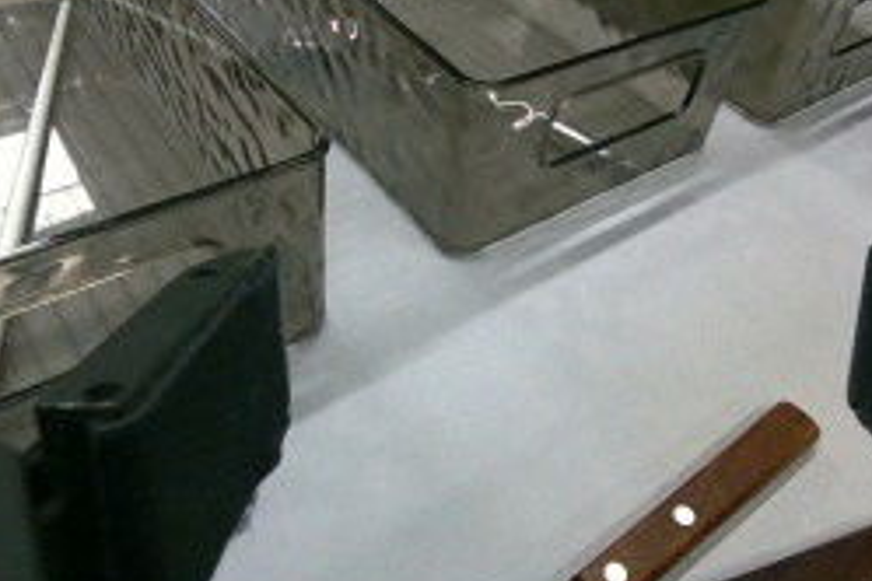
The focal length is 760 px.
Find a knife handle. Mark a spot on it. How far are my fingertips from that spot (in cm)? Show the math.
Where the fingertips would meet: pixel (575, 285), depth ≈ 11.4 cm
Knife handle: pixel (677, 523), depth ≈ 20.7 cm
Ahead = object depth − fingertip depth = 20.7 − 11.4 = 9.3 cm
Right of the fingertips ≈ 3.6 cm
Down from the fingertips ≈ 7.1 cm
Total distance = √(ahead² + right² + down²) = √(9.3² + 3.6² + 7.1²) = 12.2 cm
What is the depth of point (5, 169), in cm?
27.8
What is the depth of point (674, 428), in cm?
24.2
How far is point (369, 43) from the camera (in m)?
0.27
